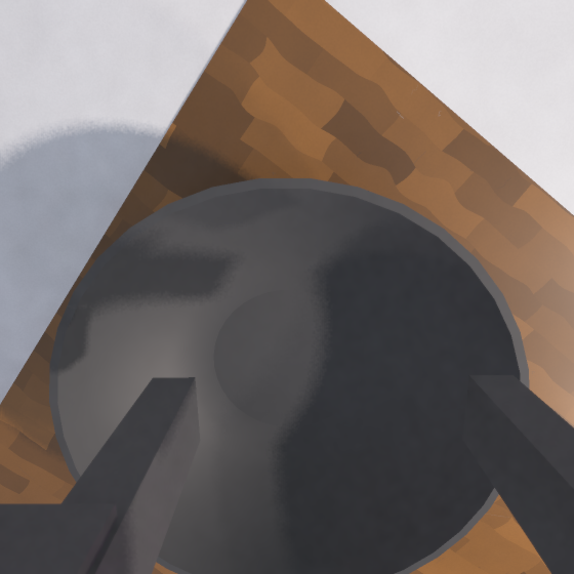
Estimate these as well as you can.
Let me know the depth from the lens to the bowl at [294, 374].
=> 0.193 m
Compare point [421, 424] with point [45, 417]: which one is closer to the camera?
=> point [421, 424]
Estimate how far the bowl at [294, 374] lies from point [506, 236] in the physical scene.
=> 0.113 m
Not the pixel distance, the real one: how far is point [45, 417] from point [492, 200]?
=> 0.238 m
